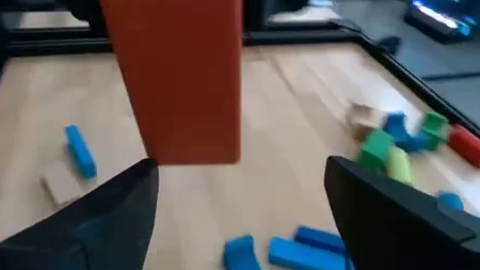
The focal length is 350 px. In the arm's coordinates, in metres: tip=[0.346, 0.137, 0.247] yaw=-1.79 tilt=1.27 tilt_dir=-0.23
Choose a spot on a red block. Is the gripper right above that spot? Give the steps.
Red block: pixel (173, 41)
Where the gripper would land: (239, 177)
Error right in the image ~ -0.020 m
Error up in the image ~ -0.002 m
Image right, in the arm's axes = (cos(yaw), sin(yaw)) = (cos(-1.79), sin(-1.79)) = (-0.217, -0.976)
Image up, in the arm's axes = (-sin(yaw), cos(yaw)) = (0.976, -0.217)
Move = error right * image right + error up * image up = -0.020 * (-0.217, -0.976) + (-0.002) * (0.976, -0.217) = (0.002, 0.020) m
Goal = tip + move = (0.346, 0.137) + (0.002, 0.020) = (0.348, 0.157) m
Distance to move = sqrt(0.002**2 + 0.020**2) = 0.02010 m
Lined up (within 0.02 m)? 0.02010 >= 0.02, so no
